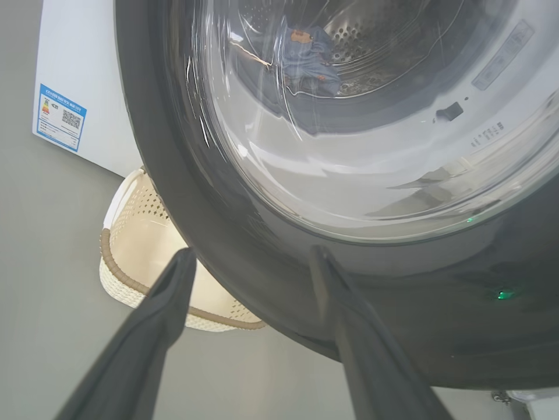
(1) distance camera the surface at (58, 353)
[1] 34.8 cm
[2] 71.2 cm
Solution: [1] 34.8 cm
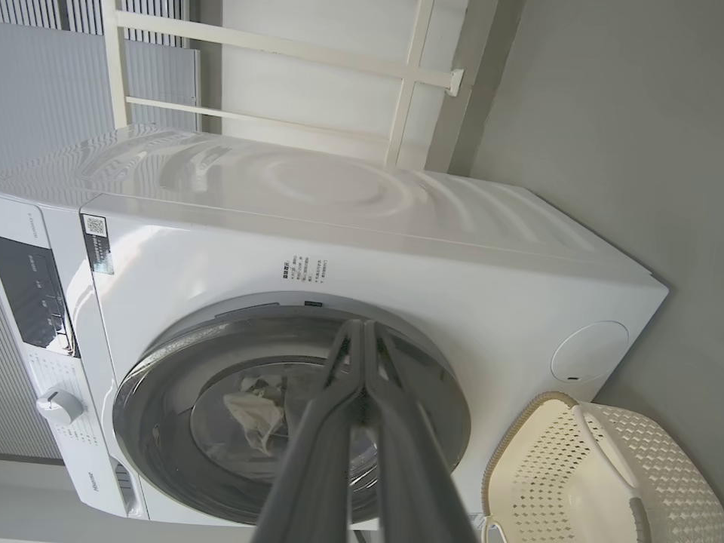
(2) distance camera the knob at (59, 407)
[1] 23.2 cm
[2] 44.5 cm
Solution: [2] 44.5 cm
